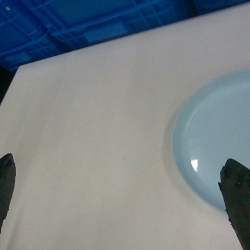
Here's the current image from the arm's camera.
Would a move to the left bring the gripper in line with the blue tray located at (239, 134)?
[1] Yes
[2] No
[2] No
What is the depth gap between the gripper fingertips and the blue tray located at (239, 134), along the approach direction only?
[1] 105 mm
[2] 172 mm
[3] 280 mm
[2] 172 mm
